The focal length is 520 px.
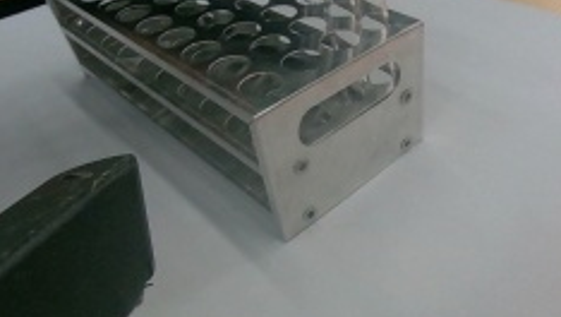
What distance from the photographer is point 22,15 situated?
1.714ft

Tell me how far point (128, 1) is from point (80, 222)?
0.268 meters

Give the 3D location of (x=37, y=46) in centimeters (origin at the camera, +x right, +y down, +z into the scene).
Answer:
(-19.5, -9.0, 46.6)

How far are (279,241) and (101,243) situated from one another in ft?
0.594

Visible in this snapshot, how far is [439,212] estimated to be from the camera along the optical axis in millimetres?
247

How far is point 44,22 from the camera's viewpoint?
0.502 metres

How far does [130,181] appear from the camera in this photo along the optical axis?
3.22 inches

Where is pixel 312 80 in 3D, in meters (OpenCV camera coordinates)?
(0.014, -0.032, 0.219)

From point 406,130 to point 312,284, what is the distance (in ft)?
0.324

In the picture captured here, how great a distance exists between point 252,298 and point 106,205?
0.165m

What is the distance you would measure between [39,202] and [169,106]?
0.216 meters

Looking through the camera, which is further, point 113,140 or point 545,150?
point 113,140

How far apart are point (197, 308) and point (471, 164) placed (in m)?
0.154

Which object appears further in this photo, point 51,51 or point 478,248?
point 51,51

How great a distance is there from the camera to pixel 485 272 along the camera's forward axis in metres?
0.215

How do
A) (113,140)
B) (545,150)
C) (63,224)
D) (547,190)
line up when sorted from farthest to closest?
1. (113,140)
2. (545,150)
3. (547,190)
4. (63,224)

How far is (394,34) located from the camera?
0.239 metres

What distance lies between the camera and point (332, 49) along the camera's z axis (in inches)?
9.30

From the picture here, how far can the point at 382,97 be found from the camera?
0.253 m

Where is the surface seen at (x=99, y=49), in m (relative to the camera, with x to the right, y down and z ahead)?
(-0.108, -0.066, 0.342)

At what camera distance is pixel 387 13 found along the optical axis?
24.9 cm

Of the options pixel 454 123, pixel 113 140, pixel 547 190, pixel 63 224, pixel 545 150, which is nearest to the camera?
pixel 63 224
